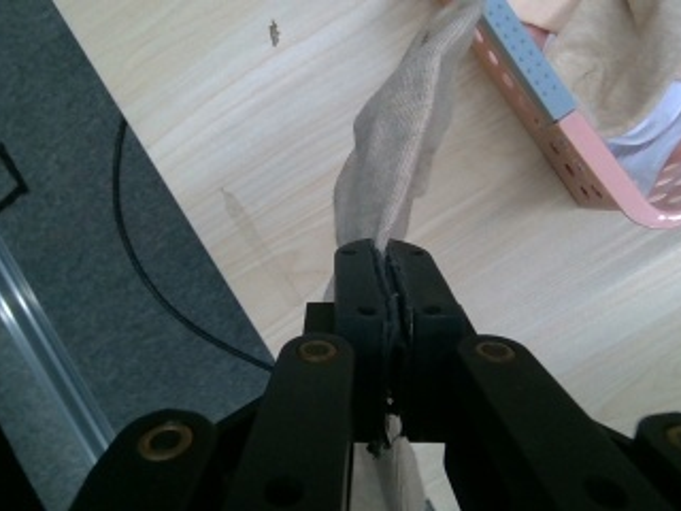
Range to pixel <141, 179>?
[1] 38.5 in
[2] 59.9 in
[1]
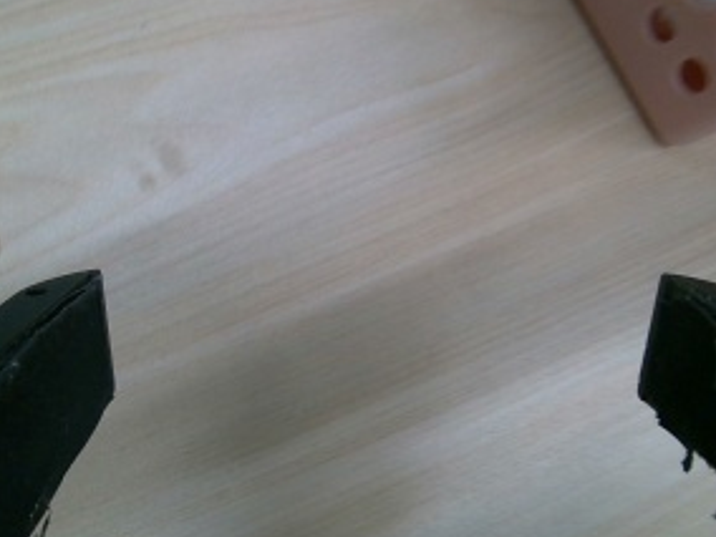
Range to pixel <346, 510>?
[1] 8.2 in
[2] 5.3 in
[2]
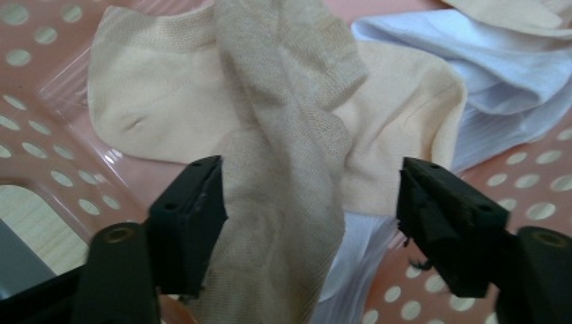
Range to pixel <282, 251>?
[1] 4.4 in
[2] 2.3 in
[1]
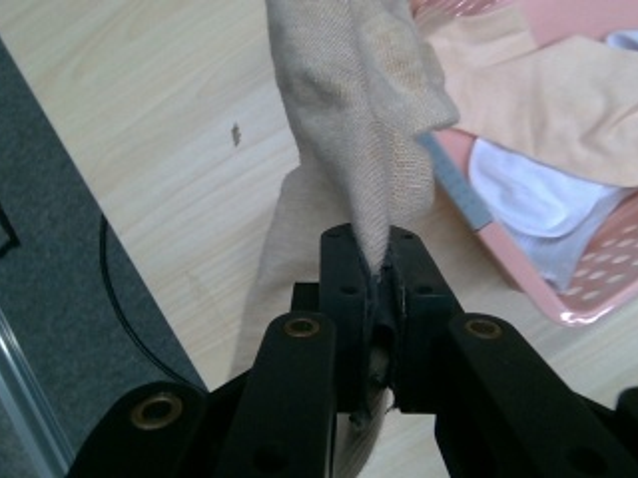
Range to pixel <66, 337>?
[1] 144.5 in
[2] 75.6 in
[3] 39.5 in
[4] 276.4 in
[3]
